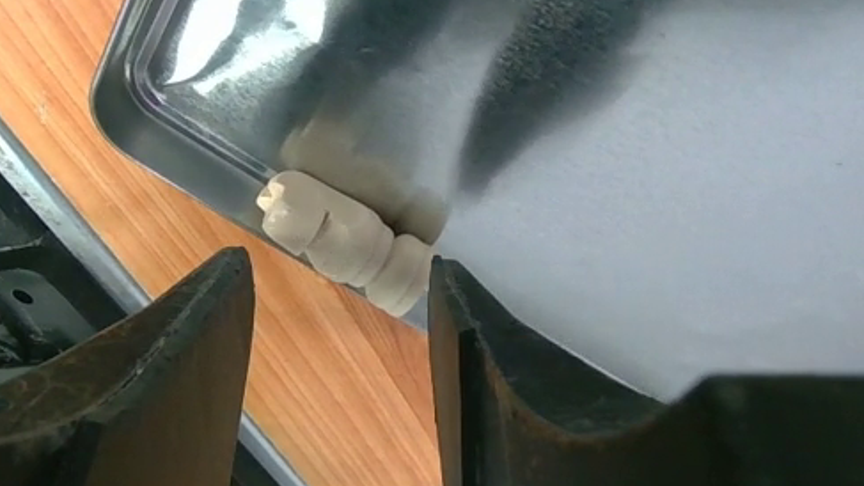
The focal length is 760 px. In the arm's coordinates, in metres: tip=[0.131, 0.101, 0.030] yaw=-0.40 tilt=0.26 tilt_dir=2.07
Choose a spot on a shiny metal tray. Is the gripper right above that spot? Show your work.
Shiny metal tray: pixel (731, 101)
Going straight down, the gripper lands at: (347, 237)
Offset right in the picture ~ 0.066 m
Offset up in the picture ~ 0.037 m
Picture right, in the arm's axes = (cos(yaw), sin(yaw)) = (cos(-0.40), sin(-0.40)) = (0.921, -0.389)
Picture up, in the arm's axes = (-sin(yaw), cos(yaw)) = (0.389, 0.921)
Move = offset right * picture right + offset up * picture up = 0.066 * (0.921, -0.389) + 0.037 * (0.389, 0.921) = (0.075, 0.008) m
New position = tip + move = (0.131, 0.101) + (0.075, 0.008) = (0.206, 0.109) m
Length of the move = sqrt(0.075**2 + 0.008**2) = 0.075 m
Lined up (within 0.02 m)? 0.075 >= 0.02, so no
